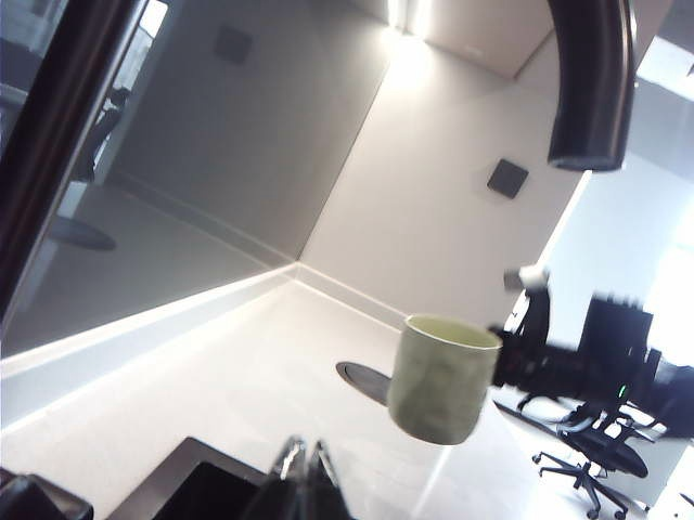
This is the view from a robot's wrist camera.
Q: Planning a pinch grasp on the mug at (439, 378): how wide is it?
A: Around 8.0cm.
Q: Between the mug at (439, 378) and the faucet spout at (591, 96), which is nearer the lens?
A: The faucet spout.
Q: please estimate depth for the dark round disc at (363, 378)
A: Around 84.8cm.
